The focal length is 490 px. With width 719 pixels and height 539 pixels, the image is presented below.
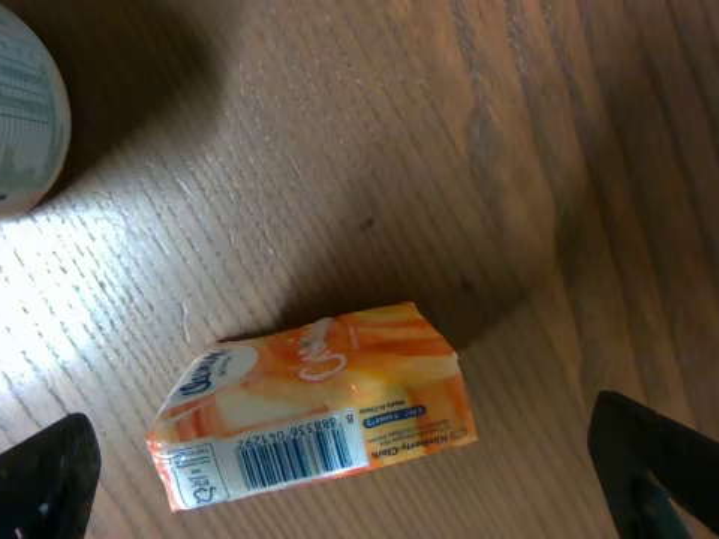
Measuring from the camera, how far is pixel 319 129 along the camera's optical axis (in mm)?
148

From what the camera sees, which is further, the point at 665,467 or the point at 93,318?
the point at 93,318

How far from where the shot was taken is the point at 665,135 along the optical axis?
15.8cm

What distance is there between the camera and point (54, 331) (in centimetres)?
15.4

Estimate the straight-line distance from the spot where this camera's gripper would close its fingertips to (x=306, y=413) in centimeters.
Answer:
1.6

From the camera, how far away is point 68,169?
14.4cm

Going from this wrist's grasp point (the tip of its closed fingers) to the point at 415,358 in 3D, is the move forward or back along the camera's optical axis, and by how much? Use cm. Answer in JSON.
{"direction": "forward", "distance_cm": 2.1}

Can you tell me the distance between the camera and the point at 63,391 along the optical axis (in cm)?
15.8

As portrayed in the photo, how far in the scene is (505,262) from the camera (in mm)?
162

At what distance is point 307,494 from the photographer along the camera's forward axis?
0.570ft

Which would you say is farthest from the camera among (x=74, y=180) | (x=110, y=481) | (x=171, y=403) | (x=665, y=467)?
(x=110, y=481)

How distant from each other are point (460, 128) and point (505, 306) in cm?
6.0

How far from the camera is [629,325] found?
0.558 feet

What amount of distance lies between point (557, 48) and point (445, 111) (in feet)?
0.126

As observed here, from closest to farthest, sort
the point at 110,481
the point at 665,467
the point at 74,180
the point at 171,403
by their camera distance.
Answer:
1. the point at 665,467
2. the point at 171,403
3. the point at 74,180
4. the point at 110,481

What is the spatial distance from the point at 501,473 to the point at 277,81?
15.5cm

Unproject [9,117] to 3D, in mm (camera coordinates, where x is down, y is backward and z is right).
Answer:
(-36, -108, -82)

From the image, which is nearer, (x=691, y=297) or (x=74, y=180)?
(x=74, y=180)

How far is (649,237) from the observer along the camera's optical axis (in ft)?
0.539

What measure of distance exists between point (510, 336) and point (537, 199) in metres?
0.046

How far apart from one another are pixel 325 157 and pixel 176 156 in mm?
46

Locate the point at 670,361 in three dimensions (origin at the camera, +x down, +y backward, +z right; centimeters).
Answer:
(3.2, -17.4, 10.8)

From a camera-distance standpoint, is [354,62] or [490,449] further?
[490,449]

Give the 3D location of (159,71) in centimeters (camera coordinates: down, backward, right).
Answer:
(-5.9, -14.1, -6.0)

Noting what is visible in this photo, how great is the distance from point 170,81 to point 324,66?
0.046 m

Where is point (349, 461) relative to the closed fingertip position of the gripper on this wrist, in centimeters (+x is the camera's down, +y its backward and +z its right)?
(0.9, -1.6, 0.3)

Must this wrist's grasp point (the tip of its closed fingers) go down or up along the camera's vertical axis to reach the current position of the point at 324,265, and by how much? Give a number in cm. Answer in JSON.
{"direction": "up", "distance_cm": 3.6}
